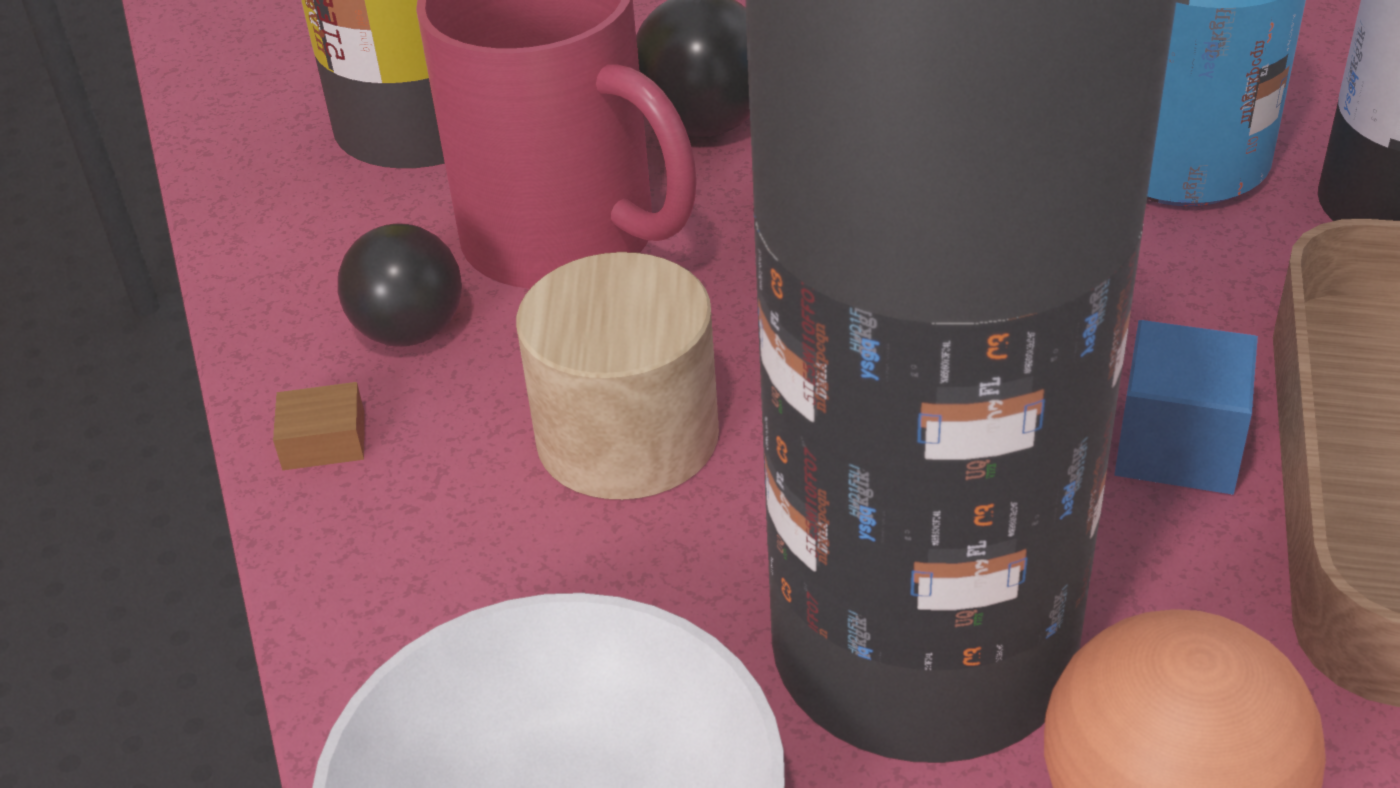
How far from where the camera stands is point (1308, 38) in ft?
2.360

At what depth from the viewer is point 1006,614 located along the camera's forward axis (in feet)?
1.385

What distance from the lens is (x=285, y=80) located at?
73.9 centimetres

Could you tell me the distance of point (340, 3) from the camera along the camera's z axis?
63.7 cm

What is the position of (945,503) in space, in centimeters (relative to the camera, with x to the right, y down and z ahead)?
(5.7, 2.5, 39.2)

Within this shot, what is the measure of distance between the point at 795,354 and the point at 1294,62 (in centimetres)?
41.2

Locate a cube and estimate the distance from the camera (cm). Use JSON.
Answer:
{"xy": [1187, 406], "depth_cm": 50.8}

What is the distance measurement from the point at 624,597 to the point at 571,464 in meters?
0.049

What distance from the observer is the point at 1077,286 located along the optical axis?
1.173 ft

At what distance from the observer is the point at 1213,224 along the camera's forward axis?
62.8 centimetres

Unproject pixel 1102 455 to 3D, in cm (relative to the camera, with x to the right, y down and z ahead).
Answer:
(9.7, 1.5, 41.2)

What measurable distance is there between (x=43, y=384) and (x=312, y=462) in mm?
1279

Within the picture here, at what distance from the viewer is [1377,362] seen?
1.849ft

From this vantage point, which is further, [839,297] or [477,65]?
[477,65]

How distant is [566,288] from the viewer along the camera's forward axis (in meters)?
0.535

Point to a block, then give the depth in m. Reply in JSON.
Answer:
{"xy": [319, 426], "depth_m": 0.553}

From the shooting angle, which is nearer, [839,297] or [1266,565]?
[839,297]

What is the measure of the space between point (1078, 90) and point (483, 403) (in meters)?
0.300
